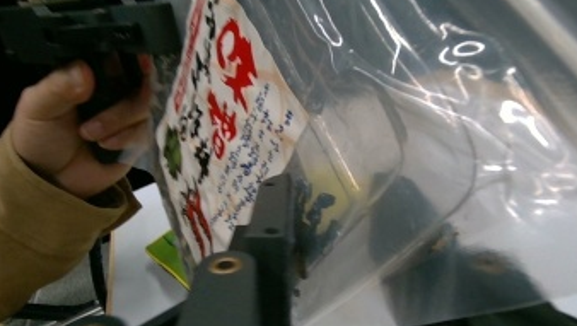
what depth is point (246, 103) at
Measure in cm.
15.4cm, roughly.

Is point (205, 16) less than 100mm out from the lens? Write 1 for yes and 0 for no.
0

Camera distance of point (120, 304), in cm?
I'd say 34.5cm.

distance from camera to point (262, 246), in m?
I'd say 0.079m.

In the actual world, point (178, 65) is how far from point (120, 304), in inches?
That's roughly 10.1in.

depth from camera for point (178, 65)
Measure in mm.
Depth: 193mm.

